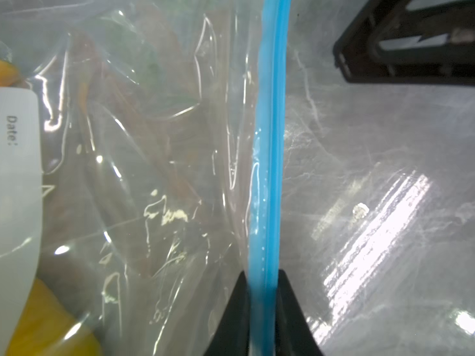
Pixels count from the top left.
Before grasping the zip-top bag at column 148, row 129, what lateral and vertical alignment move is needed? Answer in m. A rough figure will do. Answer in JSON. Positive means right and up.
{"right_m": -0.07, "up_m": 0.04}
Forward distance along the gripper's axis, fingertips to the zip-top bag at column 148, row 129? Answer in m. A rough figure will do. Answer in JSON.
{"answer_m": 0.07}
